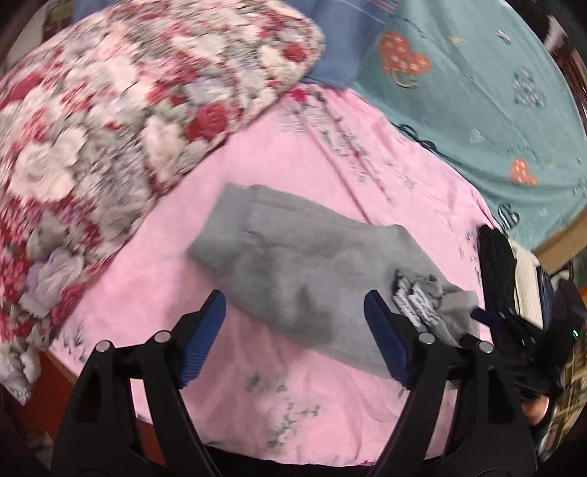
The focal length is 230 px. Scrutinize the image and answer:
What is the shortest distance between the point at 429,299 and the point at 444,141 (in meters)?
0.53

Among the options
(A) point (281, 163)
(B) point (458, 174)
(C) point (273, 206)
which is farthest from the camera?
(B) point (458, 174)

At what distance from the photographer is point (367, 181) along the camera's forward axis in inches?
16.02

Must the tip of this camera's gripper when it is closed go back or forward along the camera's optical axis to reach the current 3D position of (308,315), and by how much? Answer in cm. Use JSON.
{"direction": "forward", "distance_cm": 10.1}

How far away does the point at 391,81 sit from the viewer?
49.6 cm

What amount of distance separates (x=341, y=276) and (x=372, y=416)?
187mm

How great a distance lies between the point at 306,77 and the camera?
18.90 inches

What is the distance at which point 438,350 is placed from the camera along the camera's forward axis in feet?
0.20

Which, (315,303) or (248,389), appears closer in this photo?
(248,389)

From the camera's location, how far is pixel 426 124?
1.775 ft

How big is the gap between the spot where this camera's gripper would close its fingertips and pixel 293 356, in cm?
11.9

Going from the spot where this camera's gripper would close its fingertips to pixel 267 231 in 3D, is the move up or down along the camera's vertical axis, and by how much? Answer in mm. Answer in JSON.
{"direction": "up", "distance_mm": 37}

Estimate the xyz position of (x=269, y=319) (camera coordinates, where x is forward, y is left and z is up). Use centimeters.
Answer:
(21.7, 2.4, -8.6)

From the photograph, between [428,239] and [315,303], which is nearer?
[315,303]

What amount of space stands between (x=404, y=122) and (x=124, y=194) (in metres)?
0.70

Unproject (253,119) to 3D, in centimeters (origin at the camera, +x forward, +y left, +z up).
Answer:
(37.0, 7.3, 20.9)

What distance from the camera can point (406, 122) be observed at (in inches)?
22.12

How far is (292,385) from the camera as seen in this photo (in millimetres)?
189

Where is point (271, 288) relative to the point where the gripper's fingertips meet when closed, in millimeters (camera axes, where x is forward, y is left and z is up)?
(97, 22, -22)

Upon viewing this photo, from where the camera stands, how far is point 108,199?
15.0 cm

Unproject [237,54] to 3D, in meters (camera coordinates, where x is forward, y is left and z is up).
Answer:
(0.261, 0.087, 0.278)

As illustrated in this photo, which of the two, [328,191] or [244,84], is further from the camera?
[328,191]

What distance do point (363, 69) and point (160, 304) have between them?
0.72m

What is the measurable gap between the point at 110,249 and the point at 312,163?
322 millimetres

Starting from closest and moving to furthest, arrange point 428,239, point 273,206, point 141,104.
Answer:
point 141,104 → point 273,206 → point 428,239

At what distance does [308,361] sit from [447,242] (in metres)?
0.43

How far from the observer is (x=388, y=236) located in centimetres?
33.8
